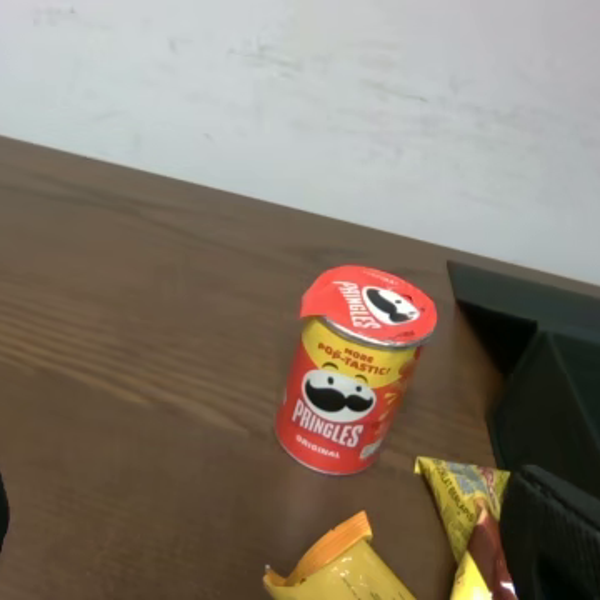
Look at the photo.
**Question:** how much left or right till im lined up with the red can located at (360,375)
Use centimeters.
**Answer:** 5.5cm to the right, roughly.

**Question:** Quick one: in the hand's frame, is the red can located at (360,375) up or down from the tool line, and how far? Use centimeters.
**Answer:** Move the gripper 8.0cm down.

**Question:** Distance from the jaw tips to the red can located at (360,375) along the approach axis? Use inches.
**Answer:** Roughly 6.1in ahead of the tips.

